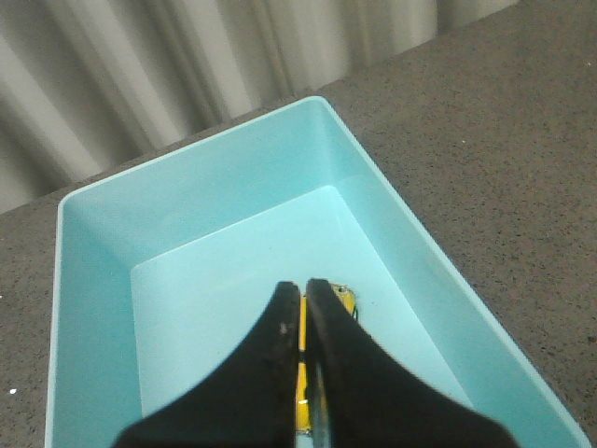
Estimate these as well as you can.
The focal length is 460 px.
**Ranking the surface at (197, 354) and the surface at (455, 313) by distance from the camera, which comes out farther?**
The surface at (197, 354).

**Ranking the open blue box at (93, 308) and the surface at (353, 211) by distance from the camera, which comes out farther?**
The surface at (353, 211).

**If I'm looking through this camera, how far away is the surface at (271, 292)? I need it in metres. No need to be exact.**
Approximately 0.38 meters.

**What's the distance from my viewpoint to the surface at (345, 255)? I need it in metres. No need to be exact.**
Approximately 0.39 meters.

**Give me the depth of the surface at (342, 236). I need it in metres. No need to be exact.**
Approximately 0.41 meters.

